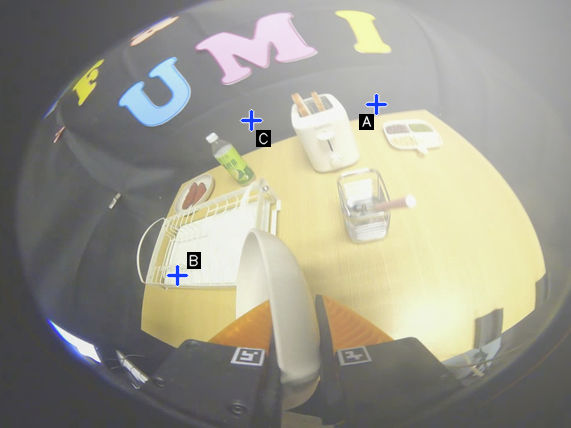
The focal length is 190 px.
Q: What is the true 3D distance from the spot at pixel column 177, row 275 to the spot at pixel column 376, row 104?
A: 0.949 m
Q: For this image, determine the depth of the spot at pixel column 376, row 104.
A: 0.572 m
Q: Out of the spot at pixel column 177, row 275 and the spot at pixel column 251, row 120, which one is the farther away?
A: the spot at pixel column 251, row 120
